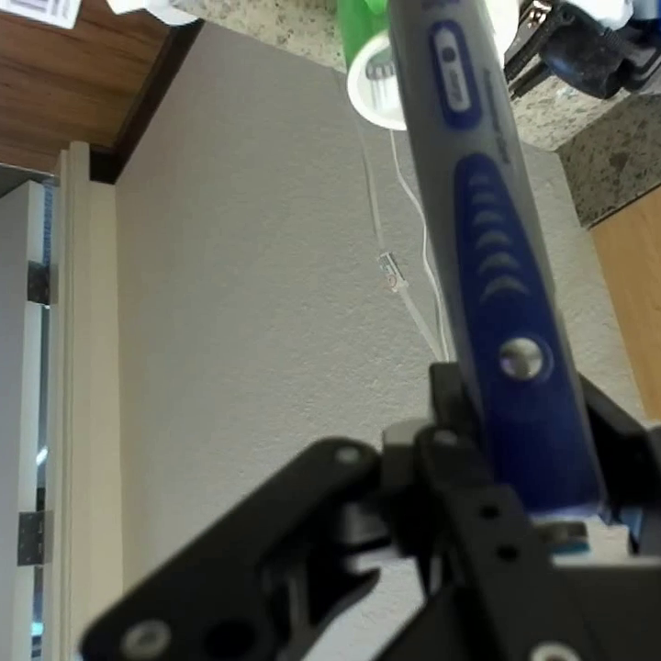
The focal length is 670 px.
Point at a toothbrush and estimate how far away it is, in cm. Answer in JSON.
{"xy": [490, 229], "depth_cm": 14.6}
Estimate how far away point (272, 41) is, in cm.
40.1
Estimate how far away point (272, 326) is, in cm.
99.5
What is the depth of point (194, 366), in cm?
122.9
